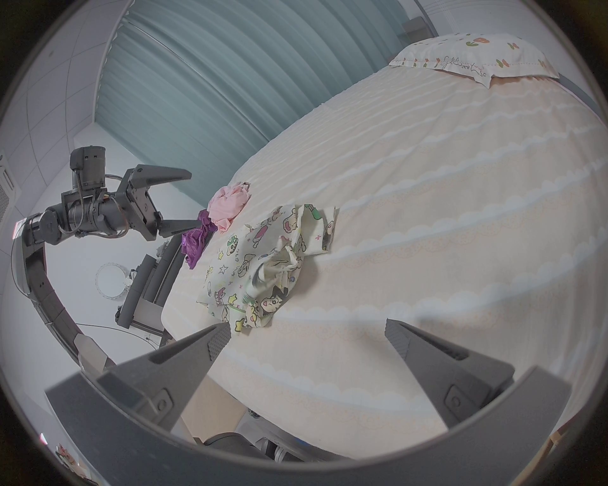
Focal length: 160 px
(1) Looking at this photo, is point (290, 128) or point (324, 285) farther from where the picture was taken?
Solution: Looks like point (290, 128).
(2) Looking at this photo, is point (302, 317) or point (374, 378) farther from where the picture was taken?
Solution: Looks like point (302, 317).
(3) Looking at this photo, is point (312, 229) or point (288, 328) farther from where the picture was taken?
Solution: Looks like point (312, 229).
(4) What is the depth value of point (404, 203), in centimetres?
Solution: 17.5 cm.
